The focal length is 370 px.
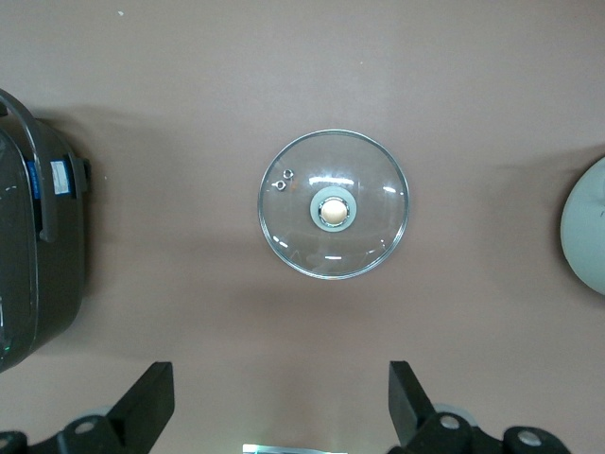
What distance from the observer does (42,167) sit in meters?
0.442

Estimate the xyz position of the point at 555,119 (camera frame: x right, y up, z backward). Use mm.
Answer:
(384, 171, -558)

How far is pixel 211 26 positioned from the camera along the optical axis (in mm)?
539

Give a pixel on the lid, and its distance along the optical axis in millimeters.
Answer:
[334, 203], 552 millimeters

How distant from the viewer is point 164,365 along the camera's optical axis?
0.153 metres

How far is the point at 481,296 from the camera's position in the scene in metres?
0.616

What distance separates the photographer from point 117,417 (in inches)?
4.49

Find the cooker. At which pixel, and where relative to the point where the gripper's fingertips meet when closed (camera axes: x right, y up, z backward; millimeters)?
[33, 236], offset (-326, 55, -285)

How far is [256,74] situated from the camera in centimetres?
55.1

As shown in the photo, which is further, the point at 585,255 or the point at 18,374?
the point at 18,374

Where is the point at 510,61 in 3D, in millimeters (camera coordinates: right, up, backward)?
(307, 254, -542)

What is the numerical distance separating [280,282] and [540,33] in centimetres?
54.6

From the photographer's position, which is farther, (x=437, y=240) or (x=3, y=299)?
(x=437, y=240)

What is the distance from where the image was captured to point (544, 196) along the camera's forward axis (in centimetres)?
58.2

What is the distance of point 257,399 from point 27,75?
64.9 cm

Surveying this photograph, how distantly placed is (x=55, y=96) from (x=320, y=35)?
41.8 cm

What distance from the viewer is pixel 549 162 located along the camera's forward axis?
571 mm

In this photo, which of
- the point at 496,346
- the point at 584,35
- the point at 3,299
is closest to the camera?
the point at 3,299

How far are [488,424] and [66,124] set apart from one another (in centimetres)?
88.5
